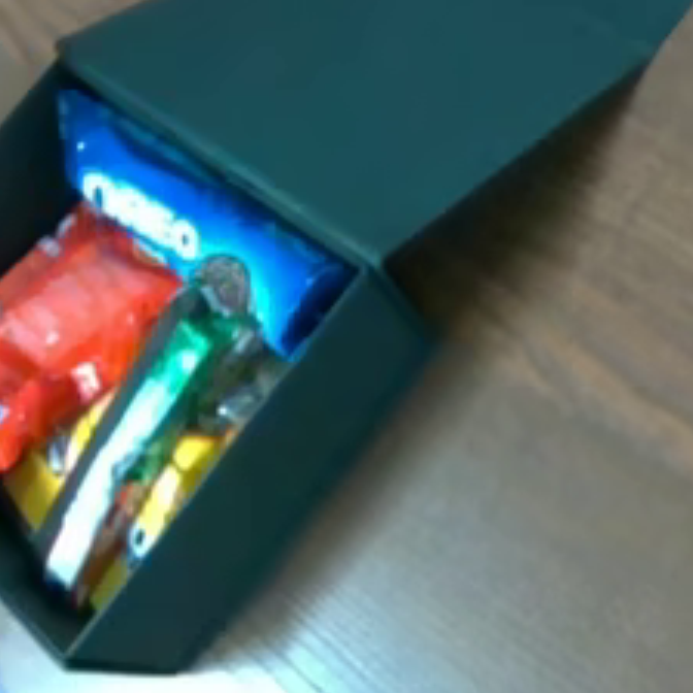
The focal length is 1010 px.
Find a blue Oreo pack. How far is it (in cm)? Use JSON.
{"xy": [208, 230], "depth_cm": 39.9}
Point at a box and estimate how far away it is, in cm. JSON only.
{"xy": [382, 54], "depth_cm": 45.0}
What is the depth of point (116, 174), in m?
0.430
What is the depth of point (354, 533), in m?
0.421
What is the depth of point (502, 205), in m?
0.455
